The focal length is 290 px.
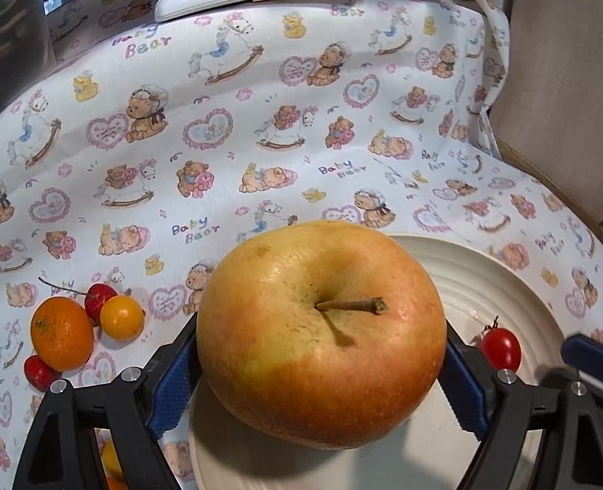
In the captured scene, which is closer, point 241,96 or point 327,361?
point 327,361

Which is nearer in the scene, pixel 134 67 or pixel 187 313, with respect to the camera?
pixel 134 67

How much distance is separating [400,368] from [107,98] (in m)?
0.190

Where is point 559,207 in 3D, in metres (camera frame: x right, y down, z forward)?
(0.271, -0.037, 0.211)

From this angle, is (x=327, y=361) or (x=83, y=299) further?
(x=83, y=299)

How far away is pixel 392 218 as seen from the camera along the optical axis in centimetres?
20.3

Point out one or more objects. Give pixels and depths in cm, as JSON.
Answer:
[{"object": "small yellow fruit", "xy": [122, 317], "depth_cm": 14.1}, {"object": "tomato", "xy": [501, 348], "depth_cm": 11.4}, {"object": "large yellow-red apple", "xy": [322, 331], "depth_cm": 7.1}, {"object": "cream plate", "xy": [482, 280], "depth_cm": 14.5}]

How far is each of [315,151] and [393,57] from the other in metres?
0.109

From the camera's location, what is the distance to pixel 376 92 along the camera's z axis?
223 mm

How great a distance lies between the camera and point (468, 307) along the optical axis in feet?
0.475

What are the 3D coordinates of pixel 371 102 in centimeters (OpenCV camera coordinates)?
(6.2, -12.8, 23.1)

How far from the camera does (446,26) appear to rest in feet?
0.599

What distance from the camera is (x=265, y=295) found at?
78 millimetres

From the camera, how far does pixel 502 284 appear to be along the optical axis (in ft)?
0.454

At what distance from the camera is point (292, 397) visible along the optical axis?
64mm

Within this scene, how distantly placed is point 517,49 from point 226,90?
0.317 metres

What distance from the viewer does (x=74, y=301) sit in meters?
0.144
